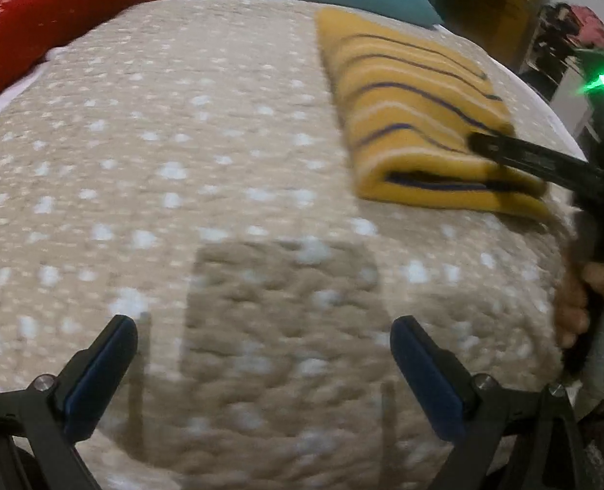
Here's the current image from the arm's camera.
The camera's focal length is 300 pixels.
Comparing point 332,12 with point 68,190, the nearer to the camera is point 68,190.
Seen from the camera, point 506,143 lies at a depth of 15.9 centimetres.
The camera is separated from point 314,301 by 14.2 centimetres.
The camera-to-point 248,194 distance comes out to 17.4 centimetres.
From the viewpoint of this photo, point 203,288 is 13.5 centimetres away.
